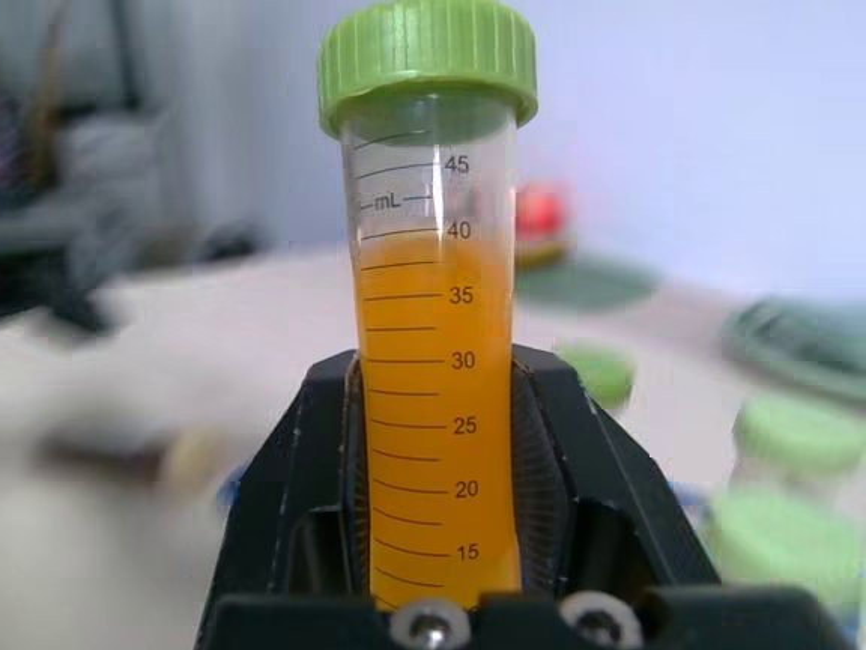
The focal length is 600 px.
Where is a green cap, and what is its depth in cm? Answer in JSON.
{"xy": [460, 44], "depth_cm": 7.4}
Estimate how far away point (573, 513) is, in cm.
6.6
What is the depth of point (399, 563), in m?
0.097
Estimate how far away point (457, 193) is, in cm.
8.2
